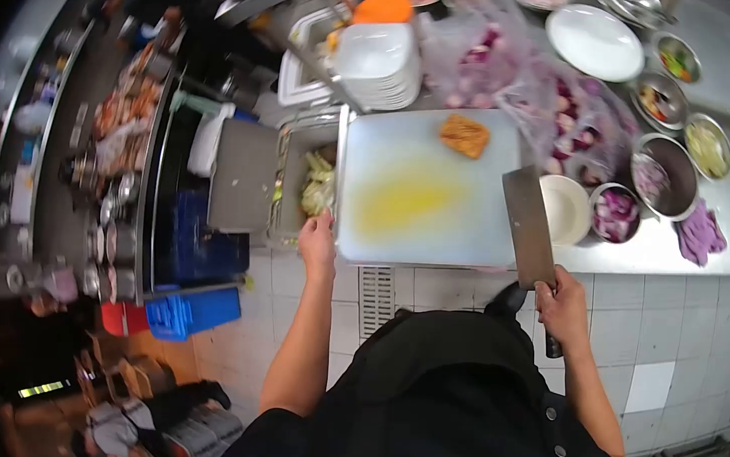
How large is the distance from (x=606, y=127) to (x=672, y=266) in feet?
1.244

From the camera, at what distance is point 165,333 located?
155.6 centimetres

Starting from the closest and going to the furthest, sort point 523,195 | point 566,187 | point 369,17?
point 523,195, point 566,187, point 369,17

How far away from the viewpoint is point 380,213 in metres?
0.687

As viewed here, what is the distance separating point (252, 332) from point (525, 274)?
1.969 meters

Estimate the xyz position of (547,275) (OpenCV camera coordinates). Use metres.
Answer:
(0.276, 0.069, 0.406)

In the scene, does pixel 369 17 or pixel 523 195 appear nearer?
pixel 523 195

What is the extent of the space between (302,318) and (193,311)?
1.469 m

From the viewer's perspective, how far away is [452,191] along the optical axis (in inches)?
24.71

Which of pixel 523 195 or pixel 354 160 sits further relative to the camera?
pixel 354 160

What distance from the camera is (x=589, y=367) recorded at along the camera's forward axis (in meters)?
0.327

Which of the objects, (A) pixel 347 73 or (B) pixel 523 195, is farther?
(A) pixel 347 73

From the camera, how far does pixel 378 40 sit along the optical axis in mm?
569

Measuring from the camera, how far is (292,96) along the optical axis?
112.1cm

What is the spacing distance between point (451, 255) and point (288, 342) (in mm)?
376

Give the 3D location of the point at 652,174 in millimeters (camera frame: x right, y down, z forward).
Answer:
(643, -151, 468)

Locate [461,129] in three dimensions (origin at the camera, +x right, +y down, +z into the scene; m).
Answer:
(0.186, -0.204, 0.578)

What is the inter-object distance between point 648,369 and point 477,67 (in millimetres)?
1814

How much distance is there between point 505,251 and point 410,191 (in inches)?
9.38

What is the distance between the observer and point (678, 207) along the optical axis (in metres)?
0.443

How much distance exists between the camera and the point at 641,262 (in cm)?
47.4

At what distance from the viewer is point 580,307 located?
35.2 centimetres

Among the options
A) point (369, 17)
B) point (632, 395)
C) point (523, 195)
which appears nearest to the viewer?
point (523, 195)
